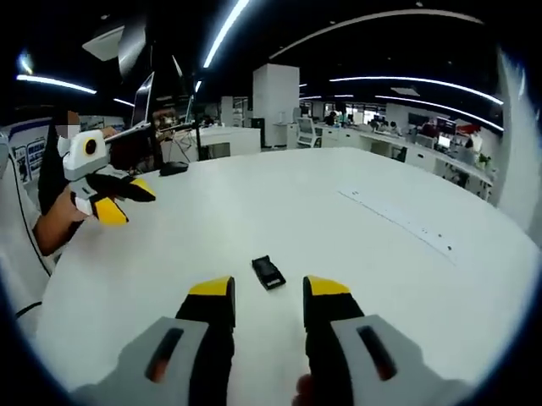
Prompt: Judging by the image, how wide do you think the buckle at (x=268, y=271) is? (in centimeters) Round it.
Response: 2 cm.

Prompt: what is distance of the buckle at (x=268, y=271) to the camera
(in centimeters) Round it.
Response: 17 cm.

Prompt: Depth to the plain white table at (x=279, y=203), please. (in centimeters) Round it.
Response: 31 cm.

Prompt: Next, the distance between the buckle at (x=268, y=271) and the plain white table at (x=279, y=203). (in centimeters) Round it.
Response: 16 cm.

